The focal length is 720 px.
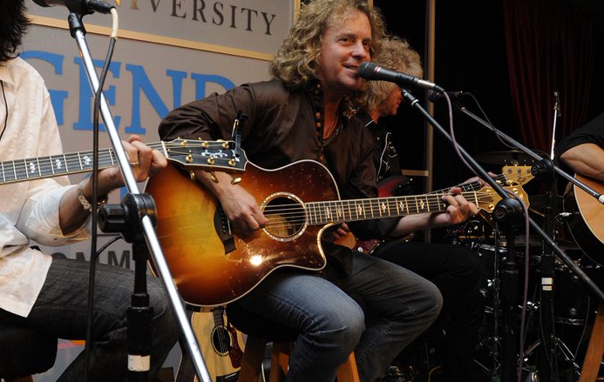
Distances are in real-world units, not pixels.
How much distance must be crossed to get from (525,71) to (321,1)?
489 centimetres

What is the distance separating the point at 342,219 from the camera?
2.53 meters

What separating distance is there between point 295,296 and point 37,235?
797mm

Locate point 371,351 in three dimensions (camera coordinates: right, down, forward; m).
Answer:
(0.27, 0.62, 2.81)

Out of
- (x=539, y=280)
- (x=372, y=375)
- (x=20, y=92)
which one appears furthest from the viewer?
(x=539, y=280)

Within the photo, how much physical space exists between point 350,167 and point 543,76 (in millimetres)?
5210

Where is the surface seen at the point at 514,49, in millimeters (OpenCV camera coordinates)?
(2095, -1405, 7278)

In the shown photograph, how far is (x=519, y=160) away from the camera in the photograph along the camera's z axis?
3.81m

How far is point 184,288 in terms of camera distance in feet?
7.18

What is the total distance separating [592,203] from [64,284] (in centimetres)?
220

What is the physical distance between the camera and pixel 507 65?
7.54 meters

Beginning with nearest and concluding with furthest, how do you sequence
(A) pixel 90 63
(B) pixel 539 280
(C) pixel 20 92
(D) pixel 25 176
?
(A) pixel 90 63 → (D) pixel 25 176 → (C) pixel 20 92 → (B) pixel 539 280

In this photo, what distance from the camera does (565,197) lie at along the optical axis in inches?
127

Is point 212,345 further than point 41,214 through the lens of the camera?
Yes

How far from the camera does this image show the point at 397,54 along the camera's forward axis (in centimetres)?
386

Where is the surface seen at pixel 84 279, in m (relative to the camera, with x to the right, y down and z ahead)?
(-0.62, 0.25, 2.02)

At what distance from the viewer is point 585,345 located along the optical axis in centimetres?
565

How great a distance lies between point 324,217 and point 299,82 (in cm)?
58

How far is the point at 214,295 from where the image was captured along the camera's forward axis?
2207 millimetres

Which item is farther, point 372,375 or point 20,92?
point 372,375

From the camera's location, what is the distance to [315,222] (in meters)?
2.47

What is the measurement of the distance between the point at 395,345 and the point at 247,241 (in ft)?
2.79

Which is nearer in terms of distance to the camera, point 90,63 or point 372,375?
point 90,63
